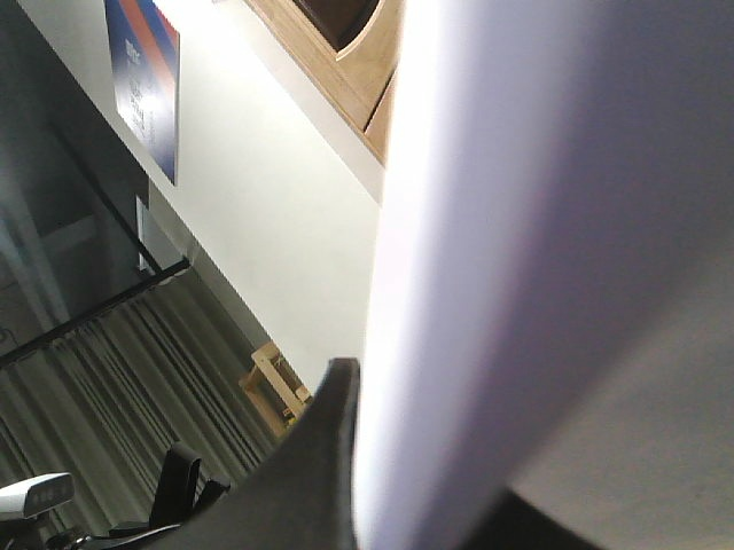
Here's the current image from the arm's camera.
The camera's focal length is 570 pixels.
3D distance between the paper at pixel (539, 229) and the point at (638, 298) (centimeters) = 8.1
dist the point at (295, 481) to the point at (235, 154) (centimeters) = 124.6
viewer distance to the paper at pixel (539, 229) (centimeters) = 8.8
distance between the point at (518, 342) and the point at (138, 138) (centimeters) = 181.2
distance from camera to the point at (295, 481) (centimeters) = 7.6
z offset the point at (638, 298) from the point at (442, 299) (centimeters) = 6.4
